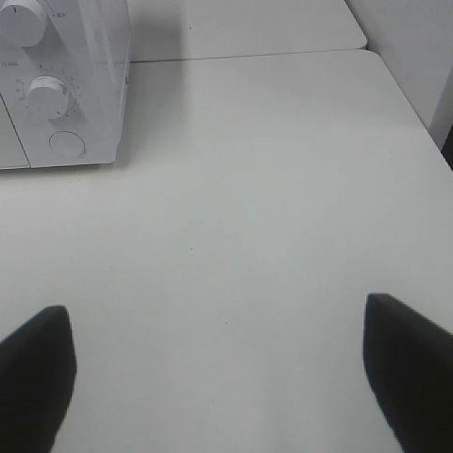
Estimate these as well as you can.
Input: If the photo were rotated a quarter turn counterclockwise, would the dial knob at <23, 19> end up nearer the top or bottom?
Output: bottom
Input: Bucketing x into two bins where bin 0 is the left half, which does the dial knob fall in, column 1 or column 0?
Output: column 0
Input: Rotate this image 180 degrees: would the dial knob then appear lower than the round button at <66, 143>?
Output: yes
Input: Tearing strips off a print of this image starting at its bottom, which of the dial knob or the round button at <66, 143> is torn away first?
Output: the round button
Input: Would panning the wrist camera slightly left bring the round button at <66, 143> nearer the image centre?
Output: yes
